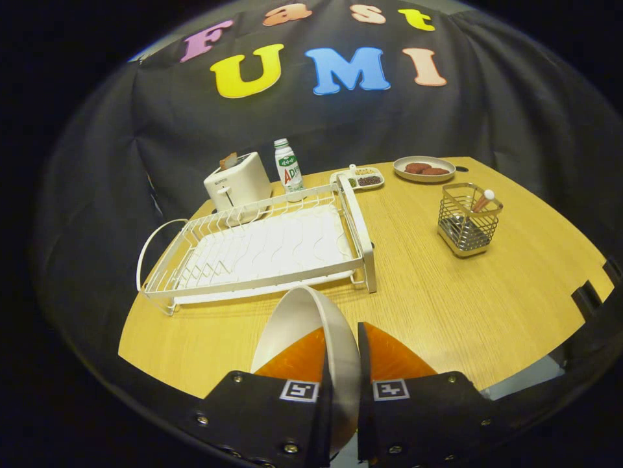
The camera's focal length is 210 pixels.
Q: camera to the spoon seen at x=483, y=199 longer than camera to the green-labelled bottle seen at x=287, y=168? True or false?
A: False.
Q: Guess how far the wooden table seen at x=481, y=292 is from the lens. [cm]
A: 21.1 centimeters.
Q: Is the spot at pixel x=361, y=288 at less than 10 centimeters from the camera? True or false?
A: False.
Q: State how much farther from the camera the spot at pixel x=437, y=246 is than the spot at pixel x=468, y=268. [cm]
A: 6.8 centimeters.
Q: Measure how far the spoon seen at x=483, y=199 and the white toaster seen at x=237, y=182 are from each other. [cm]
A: 49.4 centimeters.
